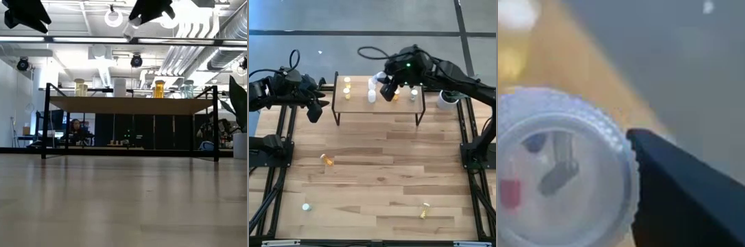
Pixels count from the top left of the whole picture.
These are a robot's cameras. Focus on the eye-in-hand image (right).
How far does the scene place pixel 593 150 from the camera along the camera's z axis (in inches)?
3.92

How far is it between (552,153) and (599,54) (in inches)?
11.99

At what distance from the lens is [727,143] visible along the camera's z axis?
5.253ft

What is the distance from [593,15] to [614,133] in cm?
166.5

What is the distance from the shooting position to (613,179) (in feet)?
0.330

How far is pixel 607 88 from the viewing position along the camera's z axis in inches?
15.16

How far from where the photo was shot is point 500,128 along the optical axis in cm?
9.7

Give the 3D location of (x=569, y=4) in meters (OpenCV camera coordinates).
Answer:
(-0.167, -0.381, 1.731)

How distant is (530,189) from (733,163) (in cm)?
150.8

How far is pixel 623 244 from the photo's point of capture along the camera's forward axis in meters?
0.333

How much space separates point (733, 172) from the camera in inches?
61.30

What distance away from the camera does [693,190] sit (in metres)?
0.084

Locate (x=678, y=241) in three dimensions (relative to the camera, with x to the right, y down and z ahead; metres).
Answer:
(0.007, 0.017, 0.084)

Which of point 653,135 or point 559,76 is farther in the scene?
point 559,76

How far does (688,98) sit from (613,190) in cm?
156.5

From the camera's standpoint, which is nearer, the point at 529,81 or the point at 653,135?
the point at 653,135
